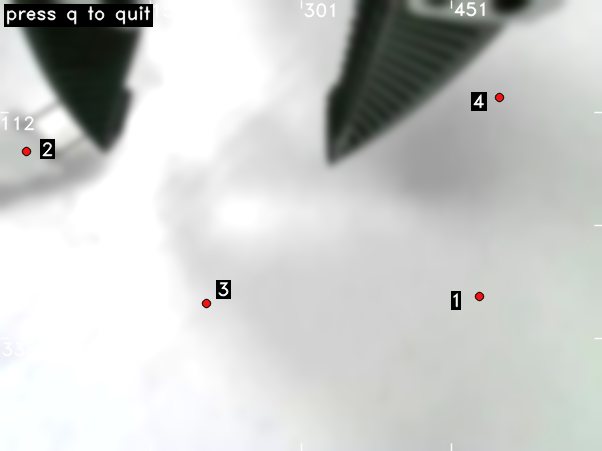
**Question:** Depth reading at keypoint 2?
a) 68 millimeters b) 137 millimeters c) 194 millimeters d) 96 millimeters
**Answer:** b

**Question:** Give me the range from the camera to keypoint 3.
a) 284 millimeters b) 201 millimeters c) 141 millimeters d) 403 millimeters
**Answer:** c

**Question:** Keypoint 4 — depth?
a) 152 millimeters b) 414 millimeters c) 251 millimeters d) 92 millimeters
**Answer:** a

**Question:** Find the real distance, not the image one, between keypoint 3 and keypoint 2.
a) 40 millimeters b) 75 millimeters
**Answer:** b

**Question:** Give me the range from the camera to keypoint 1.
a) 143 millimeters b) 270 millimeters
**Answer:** a

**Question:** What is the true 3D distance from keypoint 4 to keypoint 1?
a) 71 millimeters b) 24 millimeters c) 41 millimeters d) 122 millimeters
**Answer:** a

